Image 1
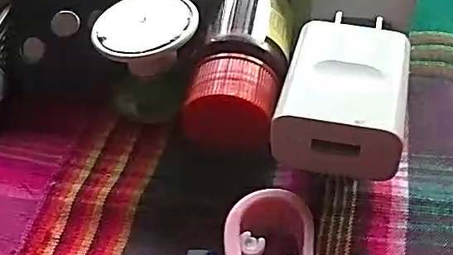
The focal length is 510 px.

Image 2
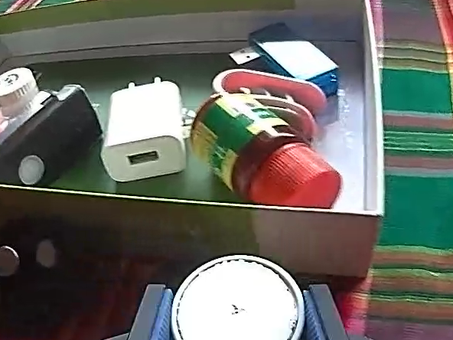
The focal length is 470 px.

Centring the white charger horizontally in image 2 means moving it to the right.
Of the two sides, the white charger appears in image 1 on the right.
